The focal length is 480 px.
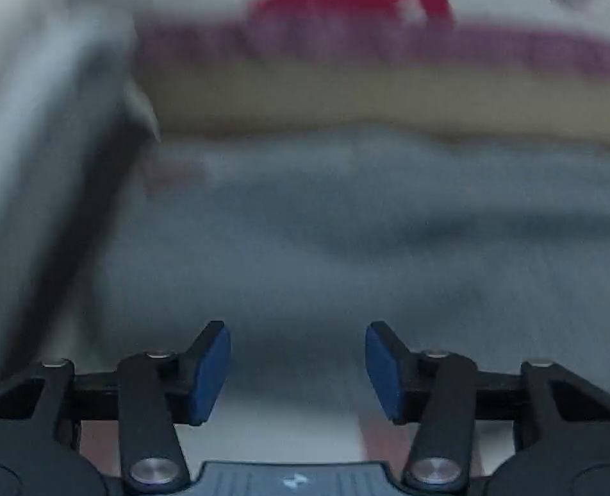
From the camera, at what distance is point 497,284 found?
313mm

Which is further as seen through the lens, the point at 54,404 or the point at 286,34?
the point at 286,34

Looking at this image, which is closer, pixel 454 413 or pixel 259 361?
pixel 454 413

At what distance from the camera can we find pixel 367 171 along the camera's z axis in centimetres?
38.4

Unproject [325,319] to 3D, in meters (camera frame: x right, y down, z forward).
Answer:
(0.012, 0.043, 0.289)

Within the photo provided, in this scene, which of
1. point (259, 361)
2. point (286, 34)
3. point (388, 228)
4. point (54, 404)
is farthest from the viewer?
point (286, 34)

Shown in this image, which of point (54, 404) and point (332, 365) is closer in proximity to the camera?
point (54, 404)

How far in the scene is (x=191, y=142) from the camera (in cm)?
44.1

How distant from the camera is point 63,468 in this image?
5.8cm

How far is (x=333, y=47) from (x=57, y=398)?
0.411 m

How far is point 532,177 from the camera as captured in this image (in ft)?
1.239

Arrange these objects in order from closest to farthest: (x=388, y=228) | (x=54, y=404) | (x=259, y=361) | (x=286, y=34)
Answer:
(x=54, y=404) < (x=259, y=361) < (x=388, y=228) < (x=286, y=34)

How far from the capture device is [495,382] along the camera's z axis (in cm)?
9.3

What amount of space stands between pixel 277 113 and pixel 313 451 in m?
0.334

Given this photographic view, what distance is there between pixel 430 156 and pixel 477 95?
114 millimetres

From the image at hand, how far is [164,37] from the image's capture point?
406 millimetres

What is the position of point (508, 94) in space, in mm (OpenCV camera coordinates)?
(212, -157, 448)

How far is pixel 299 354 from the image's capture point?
28.3 cm

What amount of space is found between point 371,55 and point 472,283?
24.2cm

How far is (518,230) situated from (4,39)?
0.353 metres

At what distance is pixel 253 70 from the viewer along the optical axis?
437mm

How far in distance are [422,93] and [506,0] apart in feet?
0.421

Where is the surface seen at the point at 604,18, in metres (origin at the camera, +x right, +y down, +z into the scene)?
(0.309, -0.230, 0.379)
